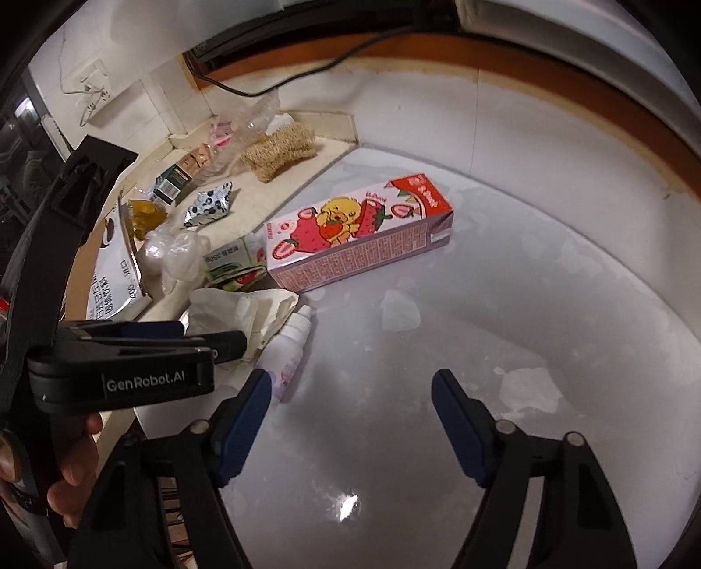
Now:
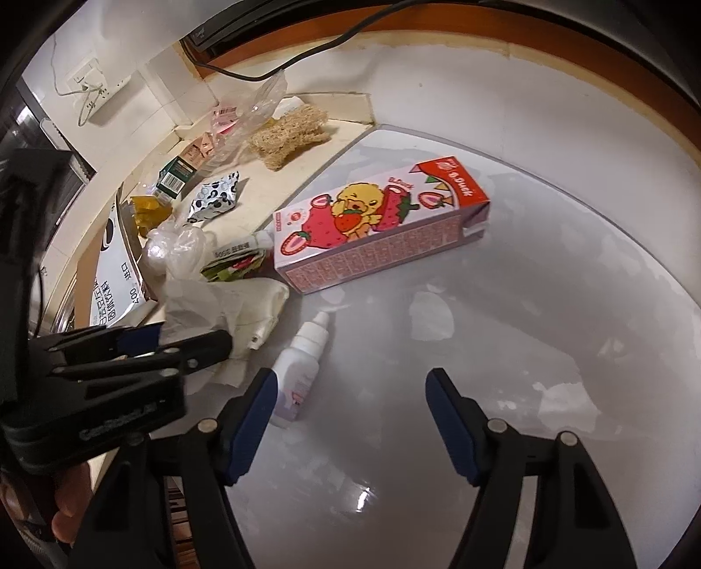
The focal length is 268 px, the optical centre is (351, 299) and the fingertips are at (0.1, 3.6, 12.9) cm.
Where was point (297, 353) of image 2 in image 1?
[284, 339]
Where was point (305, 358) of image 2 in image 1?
[291, 344]
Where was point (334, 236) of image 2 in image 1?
[319, 242]
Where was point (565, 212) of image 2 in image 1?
[526, 220]
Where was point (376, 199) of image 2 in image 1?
[354, 211]
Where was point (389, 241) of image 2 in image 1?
[366, 246]
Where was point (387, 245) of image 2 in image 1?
[364, 250]
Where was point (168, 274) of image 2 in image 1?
[164, 273]
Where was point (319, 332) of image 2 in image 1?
[303, 322]
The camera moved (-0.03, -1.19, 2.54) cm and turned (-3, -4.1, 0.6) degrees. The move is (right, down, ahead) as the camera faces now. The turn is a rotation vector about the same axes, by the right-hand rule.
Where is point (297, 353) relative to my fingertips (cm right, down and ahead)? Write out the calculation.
In image 1: (284, 339)
Lens distortion: small
Corrected for the turn = (284, 339) rotated by (3, 4.1, -0.6) degrees = (305, 325)
Parallax in y = 325 - 353 = -28 px
Pixels from centre = 325 - 299 = 26 px
Depth = (focal length × move down - pixels from centre × move ahead) / parallax = (268 × (-1.19) - 26 × 2.54) / (-28) = (-318.92 - 66.04) / (-28) = -384.96 / (-28) = 13.7 cm
Right of the camera = (x - centre x) × depth / focal length = (297 - 351) × 13.7 / 268 = -2.8 cm
Down from the camera = (y - centre y) × depth / focal length = (353 - 299) × 13.7 / 268 = 2.8 cm
From the fingertips = (right, down, depth) - fingertips = (-2.8, 2.8, 13.7) - (0.1, 3.6, 12.9) = (-2.9, -0.8, 0.8) cm
If I closed now, would that point be between the fingertips? maybe
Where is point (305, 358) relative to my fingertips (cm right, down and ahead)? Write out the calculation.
In image 1: (291, 344)
Lens distortion: small
Corrected for the turn = (291, 344) rotated by (3, 4.1, -0.6) degrees = (312, 330)
Parallax in y = 330 - 358 = -28 px
Pixels from centre = 330 - 299 = 31 px
Depth = (focal length × move down - pixels from centre × move ahead) / parallax = (268 × (-1.19) - 31 × 2.54) / (-28) = (-318.92 - 78.74) / (-28) = -397.66 / (-28) = 14.2 cm
Right of the camera = (x - centre x) × depth / focal length = (305 - 351) × 14.2 / 268 = -2.4 cm
Down from the camera = (y - centre y) × depth / focal length = (358 - 299) × 14.2 / 268 = 3.1 cm
From the fingertips = (right, down, depth) - fingertips = (-2.4, 3.1, 14.2) - (0.1, 3.6, 12.9) = (-2.5, -0.5, 1.3) cm
If I closed now, would that point be between the fingertips? maybe
